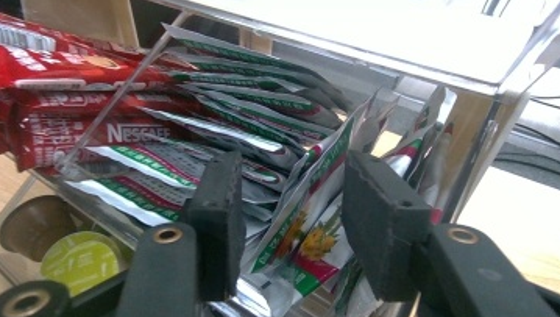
> What is the depth value of the green-and-white sachet at x=306, y=230?
~120 mm
> Does pixel x=166, y=102 or pixel x=145, y=181 sit farther from the camera?
pixel x=166, y=102
> whether pixel x=130, y=131 is farther from the viewer than pixel x=163, y=197
Return a boolean.
true
> What's the camera depth reading for pixel x=178, y=69?
~156 mm
